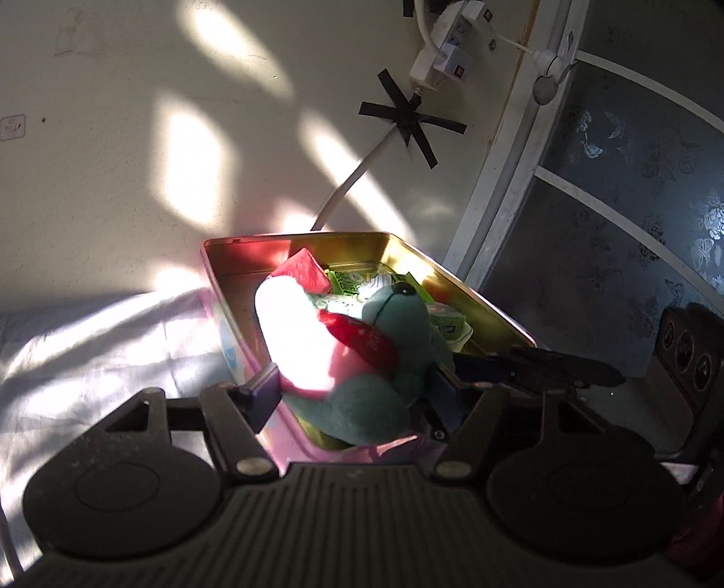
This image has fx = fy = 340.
Prompt: Which is at a greater distance from the camera, the white sheet at (91, 343) or the power strip at (428, 68)?
Response: The power strip.

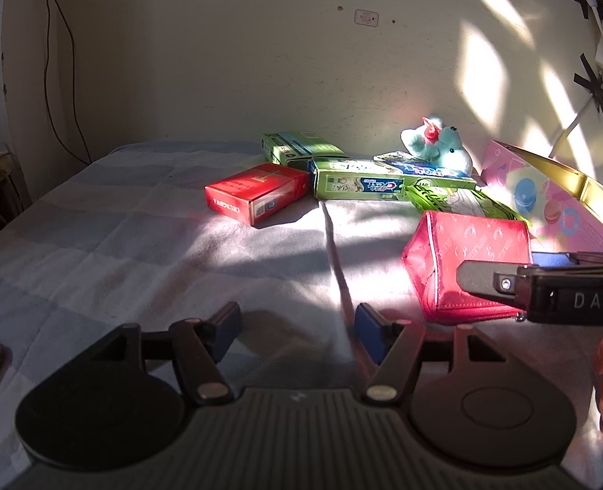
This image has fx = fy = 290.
Prompt: Which is at a greater distance from the camera, the green Crest toothpaste box at (380, 183) or the grey sheet at (149, 240)?
Response: The green Crest toothpaste box.

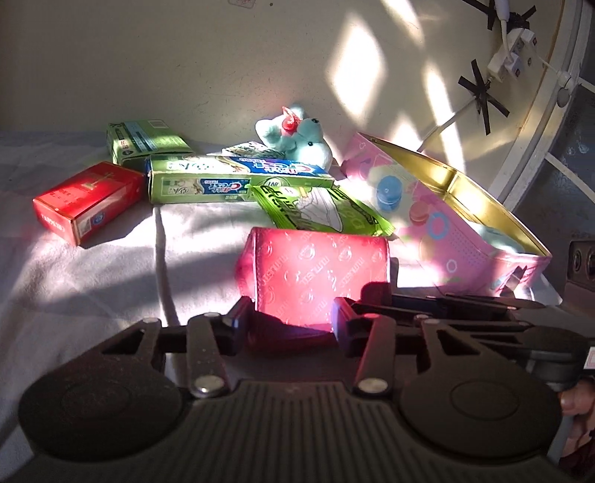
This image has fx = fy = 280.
Prompt: Which is at a greater distance from the camera, the pink embossed wallet at (316, 268) or the small green box at (145, 141)?
Response: The small green box.

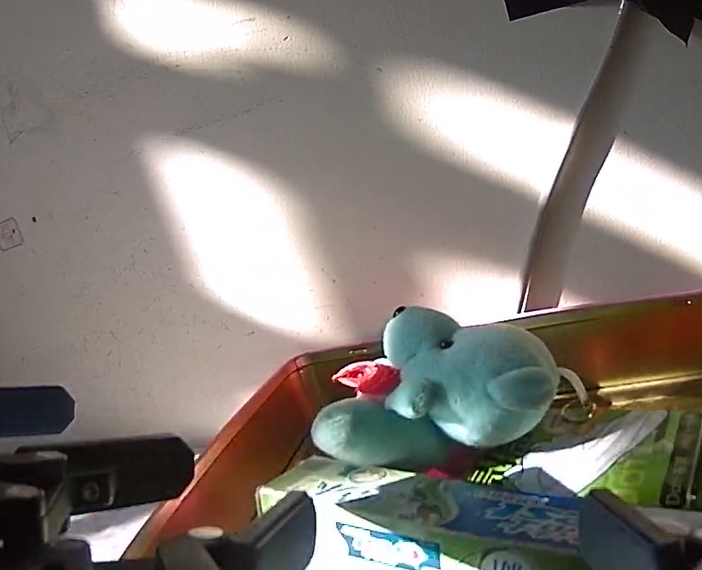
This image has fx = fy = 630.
Prompt: Which is at a greater distance from the camera, the teal plush toy at (465, 390) or pixel (606, 321)?
Response: Pixel (606, 321).

